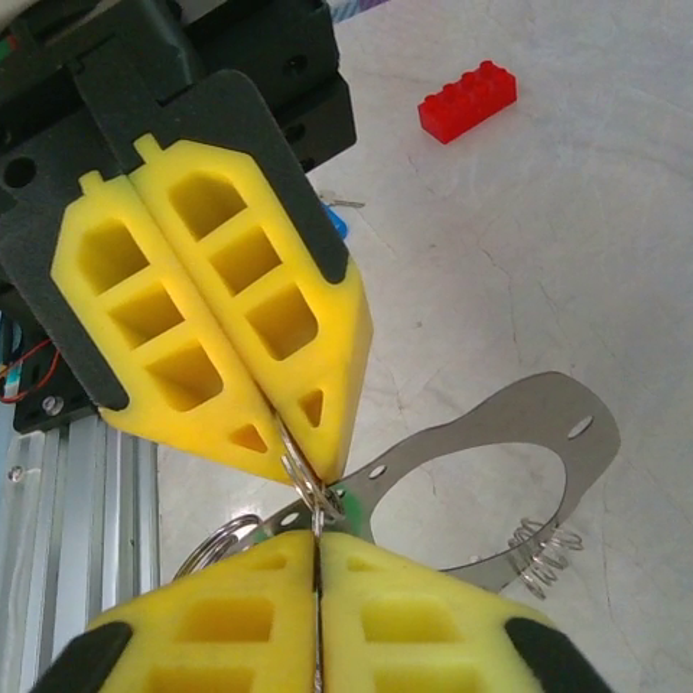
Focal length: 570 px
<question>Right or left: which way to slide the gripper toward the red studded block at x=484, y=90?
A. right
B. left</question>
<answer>A.</answer>
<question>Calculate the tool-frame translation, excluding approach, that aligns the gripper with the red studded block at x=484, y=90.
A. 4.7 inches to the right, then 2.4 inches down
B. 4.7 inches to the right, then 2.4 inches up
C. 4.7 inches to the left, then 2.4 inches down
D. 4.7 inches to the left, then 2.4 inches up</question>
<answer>B.</answer>
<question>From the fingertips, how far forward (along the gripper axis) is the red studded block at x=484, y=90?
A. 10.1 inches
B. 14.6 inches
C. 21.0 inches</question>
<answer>B.</answer>
